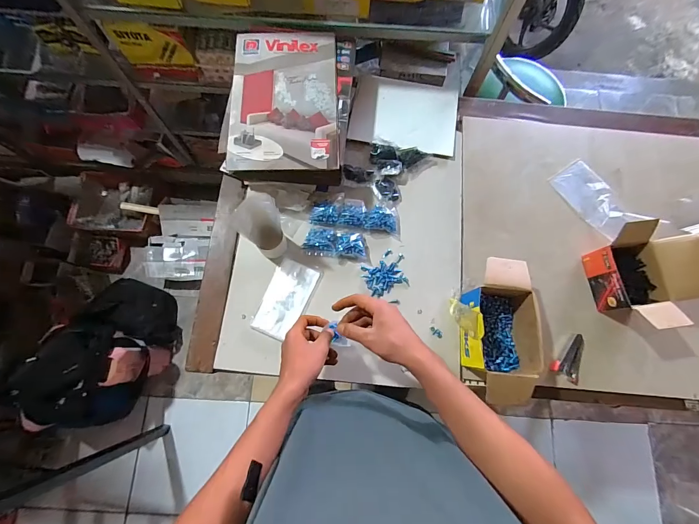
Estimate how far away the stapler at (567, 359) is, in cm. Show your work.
Endpoints: (580, 334), (558, 374)
True span ≈ 9.2 cm
Span in pixels = sqrt((580 - 558)^2 + (374 - 334)^2) = 46 px
Focal length ≈ 330 px
Depth = focal length * true span / span in pixels = 330 * 9.2 / 46 = 66.0 cm
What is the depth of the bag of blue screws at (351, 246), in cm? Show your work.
Endpoints: (335, 246), (367, 246)
True span ≈ 6.6 cm
Span in pixels = 367 - 335 = 32 px
Depth = focal length * true span / span in pixels = 330 * 6.6 / 32 = 68.1 cm
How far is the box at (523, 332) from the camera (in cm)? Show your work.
Endpoints: (496, 257), (504, 407)
True span ≈ 28.2 cm
Span in pixels = sqrt((504 - 496)^2 + (407 - 257)^2) = 150 px
Depth = focal length * true span / span in pixels = 330 * 28.2 / 150 = 62.0 cm
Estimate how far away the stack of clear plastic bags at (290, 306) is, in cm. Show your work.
Endpoints: (302, 264), (268, 336)
True span ≈ 16.0 cm
Span in pixels = sqrt((302 - 268)^2 + (336 - 264)^2) = 80 px
Depth = focal length * true span / span in pixels = 330 * 16.0 / 80 = 66.0 cm
